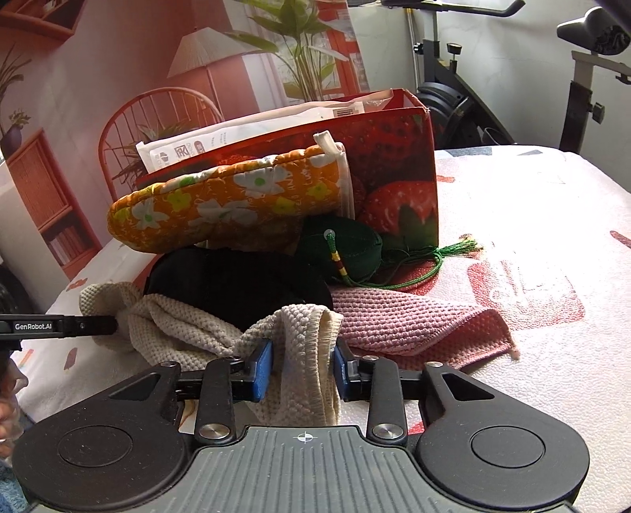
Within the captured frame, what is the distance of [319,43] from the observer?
0.738m

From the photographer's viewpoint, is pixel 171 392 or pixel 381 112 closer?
pixel 171 392

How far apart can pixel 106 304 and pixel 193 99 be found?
2.567 ft

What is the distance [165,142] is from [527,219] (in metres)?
0.405

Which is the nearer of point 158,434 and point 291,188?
point 158,434

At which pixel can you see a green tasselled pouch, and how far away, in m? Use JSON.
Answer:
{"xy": [351, 249], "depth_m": 0.209}

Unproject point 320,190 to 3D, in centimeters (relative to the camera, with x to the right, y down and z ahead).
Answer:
(1.4, -6.2, 20.5)

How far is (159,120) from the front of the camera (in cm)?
73.4

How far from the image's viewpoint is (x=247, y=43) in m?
0.683

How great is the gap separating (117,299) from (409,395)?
229 millimetres

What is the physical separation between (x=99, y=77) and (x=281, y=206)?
2.911 ft

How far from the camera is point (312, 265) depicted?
217mm

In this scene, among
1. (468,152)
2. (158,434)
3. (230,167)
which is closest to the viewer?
(158,434)

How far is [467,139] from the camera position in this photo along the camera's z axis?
860 millimetres

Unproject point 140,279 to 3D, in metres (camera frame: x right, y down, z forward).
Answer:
(-0.236, 0.006, 0.389)

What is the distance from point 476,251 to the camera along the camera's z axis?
0.241m

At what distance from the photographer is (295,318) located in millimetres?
120

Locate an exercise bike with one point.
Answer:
(584,79)

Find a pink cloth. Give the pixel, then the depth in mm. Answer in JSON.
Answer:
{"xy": [414, 324], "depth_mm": 171}

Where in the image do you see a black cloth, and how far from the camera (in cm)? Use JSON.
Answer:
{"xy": [237, 284], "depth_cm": 22.1}

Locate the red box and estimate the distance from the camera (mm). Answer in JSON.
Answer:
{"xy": [394, 158], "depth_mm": 210}

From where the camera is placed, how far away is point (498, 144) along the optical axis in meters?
0.569
